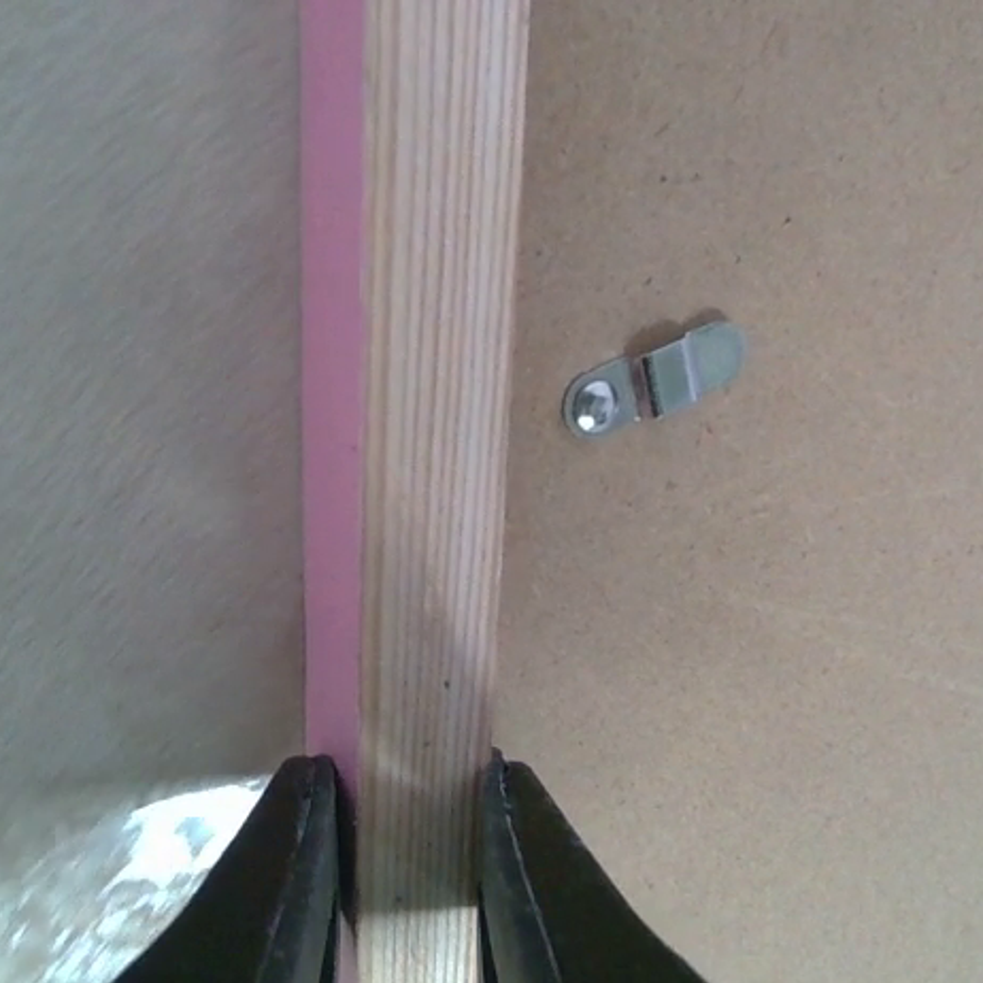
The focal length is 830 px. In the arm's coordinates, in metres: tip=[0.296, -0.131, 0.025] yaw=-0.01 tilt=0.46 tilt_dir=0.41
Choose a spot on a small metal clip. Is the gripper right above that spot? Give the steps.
Small metal clip: pixel (662, 381)
Going straight down, the gripper lands at: (410, 807)
Offset right in the picture ≈ 0.039 m
Offset up in the picture ≈ 0.045 m
Picture right, in the arm's axes = (cos(yaw), sin(yaw)) = (cos(-0.01), sin(-0.01)) = (1.000, -0.010)
Picture up, in the arm's axes = (-sin(yaw), cos(yaw)) = (0.010, 1.000)
Move = offset right × picture right + offset up × picture up = 0.039 × (1.000, -0.010) + 0.045 × (0.010, 1.000) = (0.039, 0.045) m
Goal = tip + move = (0.296, -0.131) + (0.039, 0.045) = (0.335, -0.086) m
Length of the move = √(0.039² + 0.045²) = 0.060 m
Lined up (within 0.02 m)? 0.060 ≥ 0.02, so no
